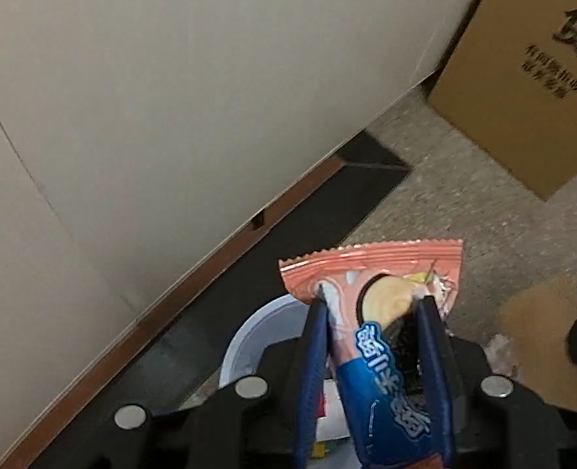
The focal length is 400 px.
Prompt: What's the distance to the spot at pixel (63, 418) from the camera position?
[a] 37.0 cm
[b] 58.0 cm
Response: [b] 58.0 cm

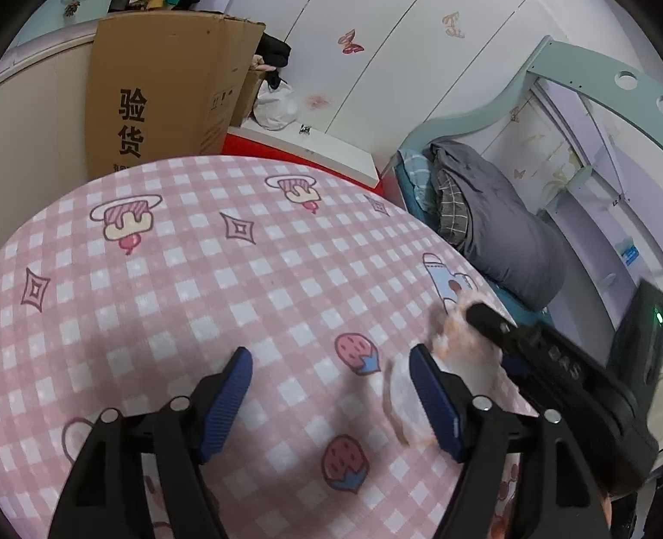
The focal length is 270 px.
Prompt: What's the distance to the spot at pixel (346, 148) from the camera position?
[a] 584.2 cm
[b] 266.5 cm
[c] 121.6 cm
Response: [c] 121.6 cm

